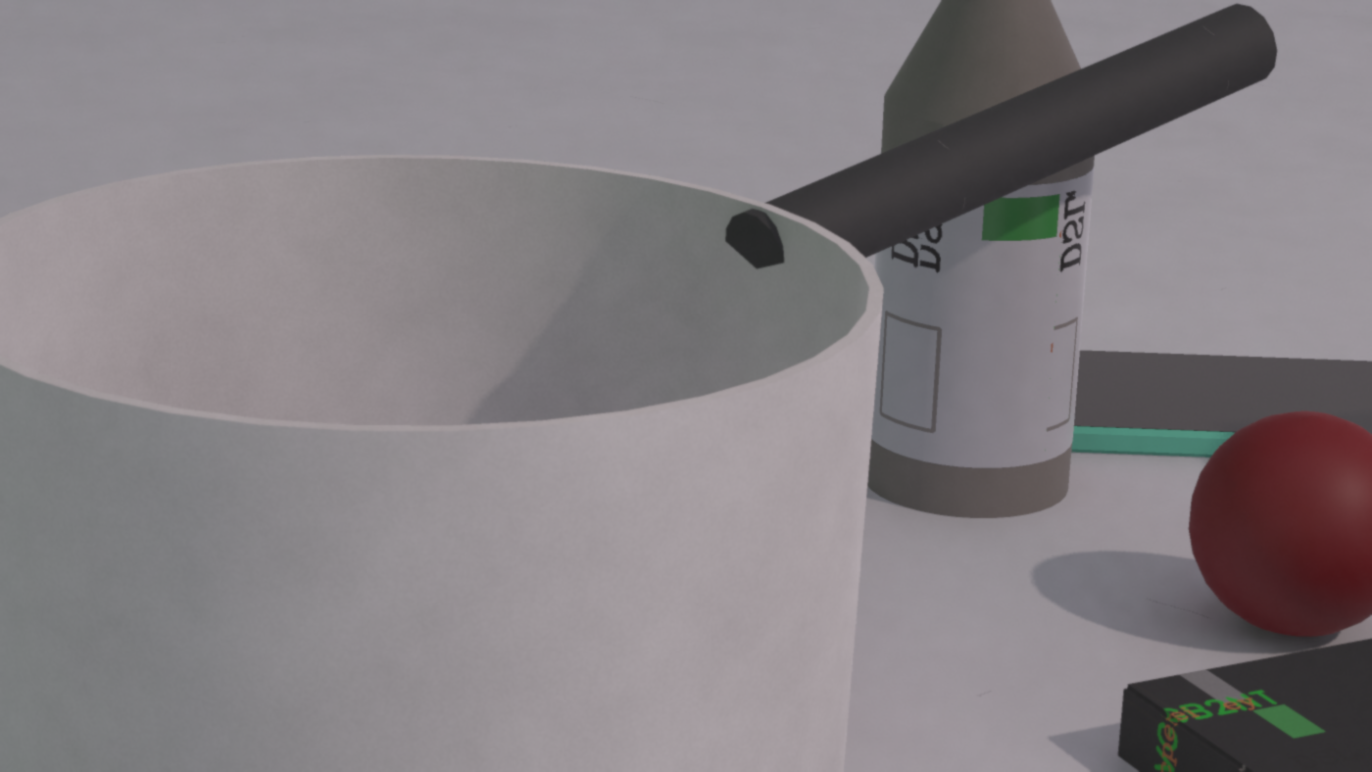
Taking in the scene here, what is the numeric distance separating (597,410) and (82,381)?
0.126 metres

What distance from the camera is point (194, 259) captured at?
0.693m

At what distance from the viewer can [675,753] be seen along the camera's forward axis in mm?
564

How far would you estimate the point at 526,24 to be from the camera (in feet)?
4.650

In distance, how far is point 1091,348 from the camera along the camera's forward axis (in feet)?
3.132

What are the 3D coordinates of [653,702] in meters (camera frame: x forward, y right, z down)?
(0.557, -0.006, 0.061)

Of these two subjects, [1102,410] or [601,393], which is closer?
[601,393]

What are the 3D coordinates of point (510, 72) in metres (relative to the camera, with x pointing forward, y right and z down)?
(1.314, -0.080, -0.142)

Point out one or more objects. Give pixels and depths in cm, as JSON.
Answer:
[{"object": "pot", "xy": [486, 535], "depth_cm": 53.0}]

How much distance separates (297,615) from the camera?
53.4 centimetres

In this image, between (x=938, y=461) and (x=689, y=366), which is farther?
(x=938, y=461)

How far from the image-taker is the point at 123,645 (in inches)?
21.57

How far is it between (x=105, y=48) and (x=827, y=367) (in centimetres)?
83.8

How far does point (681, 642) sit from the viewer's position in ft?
1.824

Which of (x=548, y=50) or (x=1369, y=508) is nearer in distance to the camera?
(x=1369, y=508)

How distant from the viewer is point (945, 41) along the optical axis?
2.554 feet

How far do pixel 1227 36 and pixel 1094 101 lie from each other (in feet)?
0.168

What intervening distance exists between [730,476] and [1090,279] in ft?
1.643
